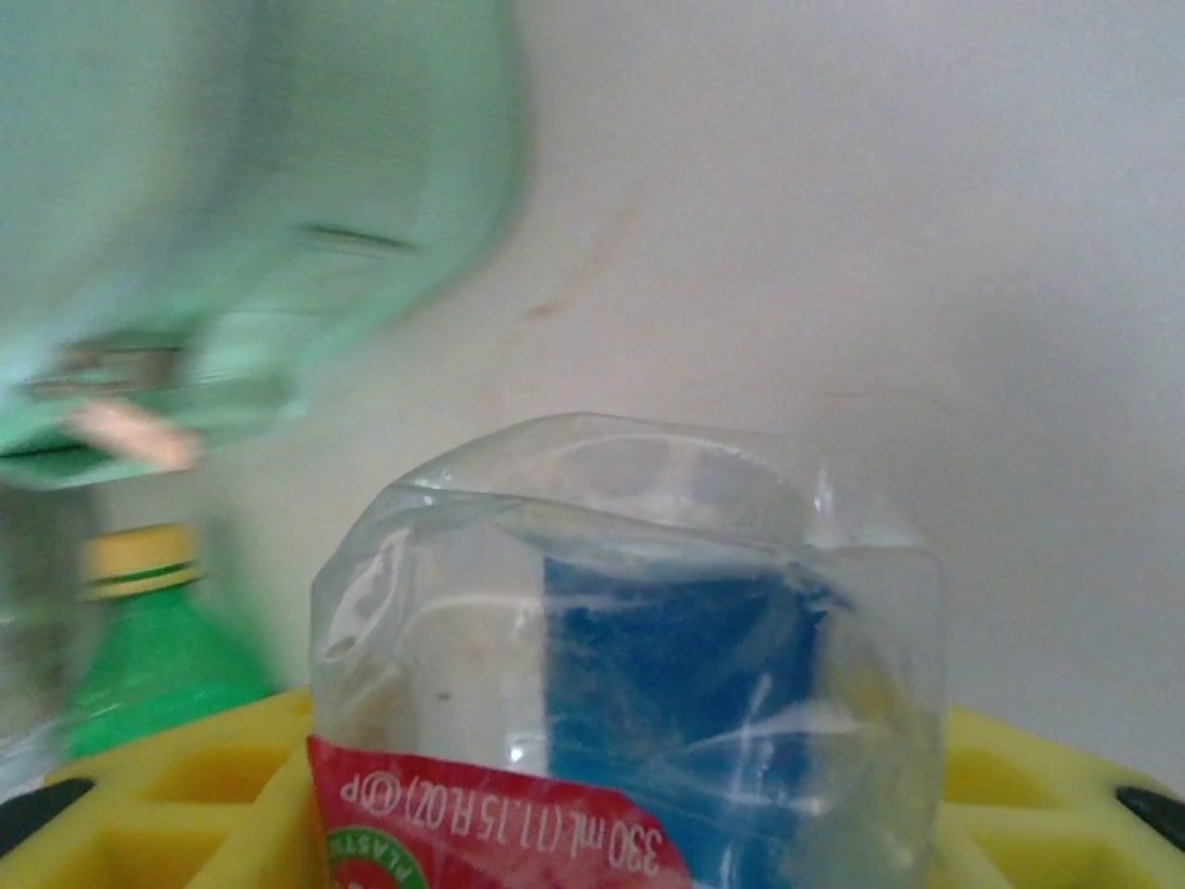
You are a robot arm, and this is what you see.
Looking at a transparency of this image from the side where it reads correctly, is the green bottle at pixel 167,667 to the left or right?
Left.

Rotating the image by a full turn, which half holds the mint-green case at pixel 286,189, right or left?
Left.

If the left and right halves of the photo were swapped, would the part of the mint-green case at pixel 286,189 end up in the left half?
No.

